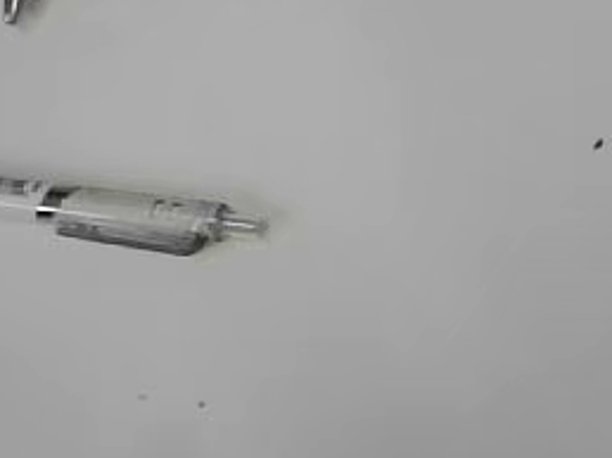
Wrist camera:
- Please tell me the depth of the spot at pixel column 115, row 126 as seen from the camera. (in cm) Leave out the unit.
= 34.0
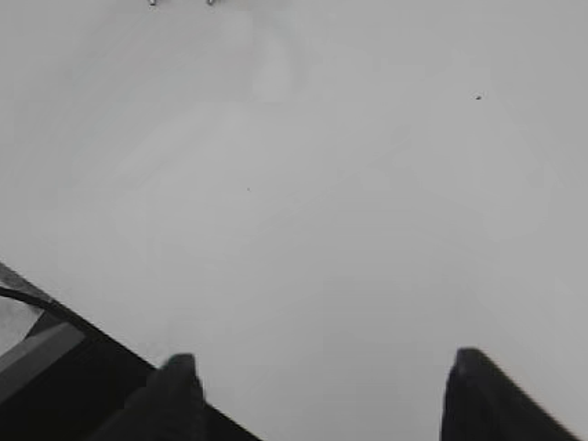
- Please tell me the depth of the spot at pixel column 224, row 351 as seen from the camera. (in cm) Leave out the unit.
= 39.4
